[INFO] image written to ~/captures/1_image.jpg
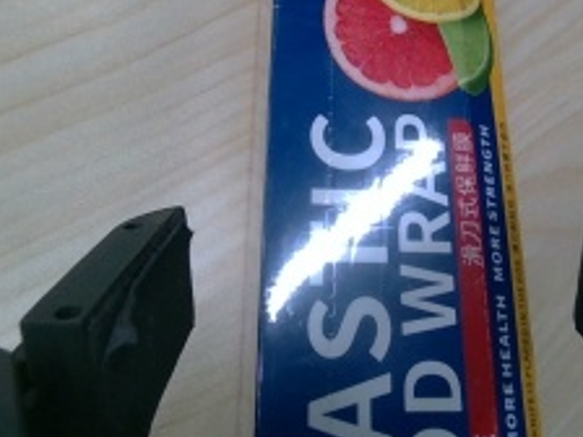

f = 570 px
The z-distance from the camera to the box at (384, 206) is 10.0 centimeters.
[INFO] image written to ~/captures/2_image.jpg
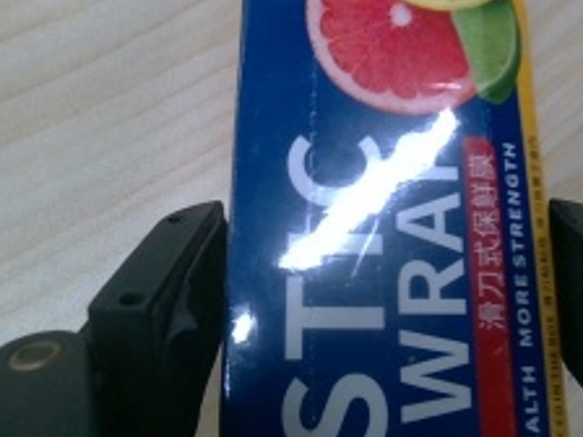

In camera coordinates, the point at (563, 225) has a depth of 8.3 centimeters.
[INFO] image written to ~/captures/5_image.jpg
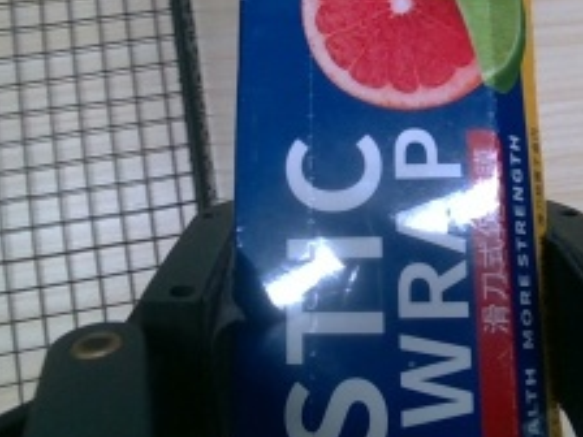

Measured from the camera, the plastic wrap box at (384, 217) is 8.1 centimeters away.
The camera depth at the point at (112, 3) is 26.5 centimeters.
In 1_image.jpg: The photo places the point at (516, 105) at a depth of 17.6 centimeters.
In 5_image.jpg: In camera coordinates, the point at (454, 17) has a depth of 8.4 centimeters.
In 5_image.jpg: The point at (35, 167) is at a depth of 25.7 centimeters.
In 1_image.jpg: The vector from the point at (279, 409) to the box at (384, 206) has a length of 3.8 centimeters.
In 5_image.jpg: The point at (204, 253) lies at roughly 8.3 centimeters from the camera.
